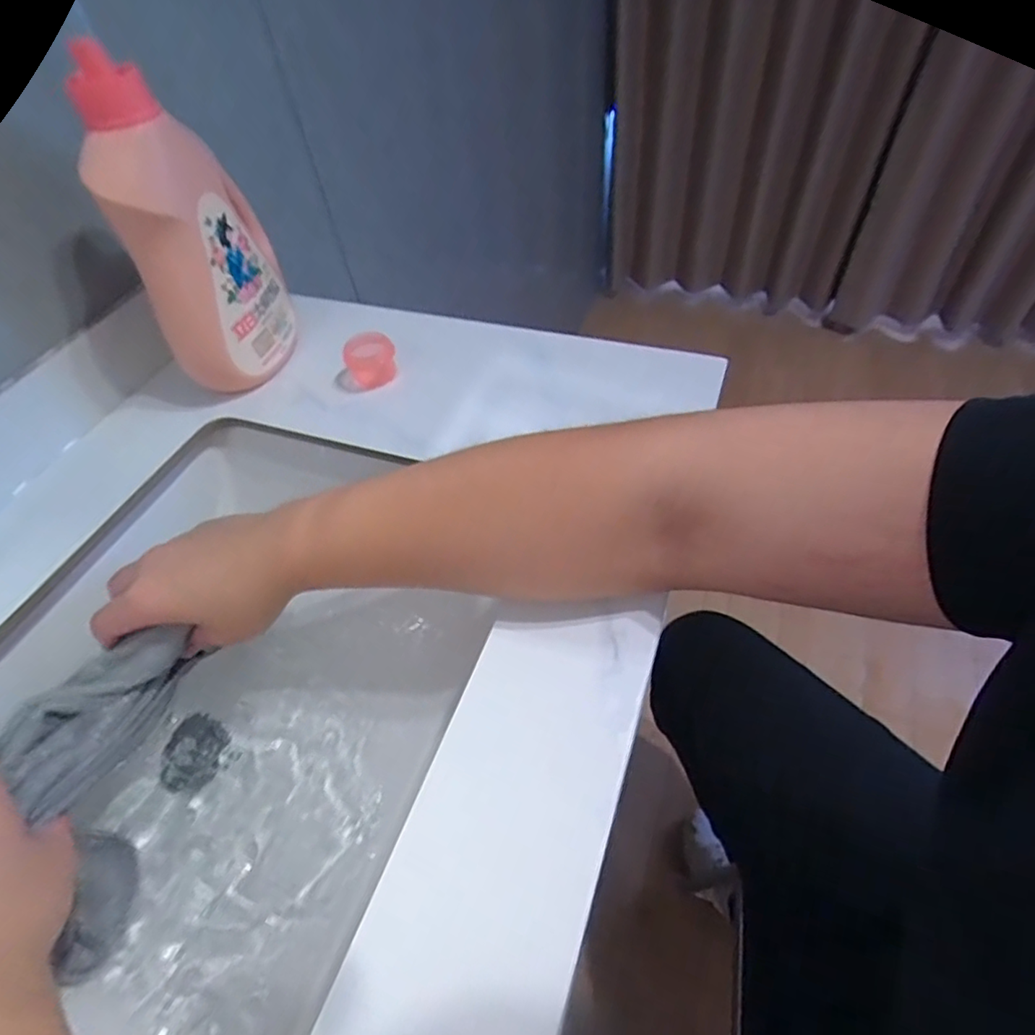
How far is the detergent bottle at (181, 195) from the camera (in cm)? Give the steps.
Edge pixels: (83, 36), (266, 382)
True size ≈ 30.4 cm
Size in the image = √((266 − 83)² + (382 − 36)²) = 391 px
Focal length ≈ 570 px
Depth = focal length × true size / size in the image = 570 × 30.4 / 391 = 44.3 cm
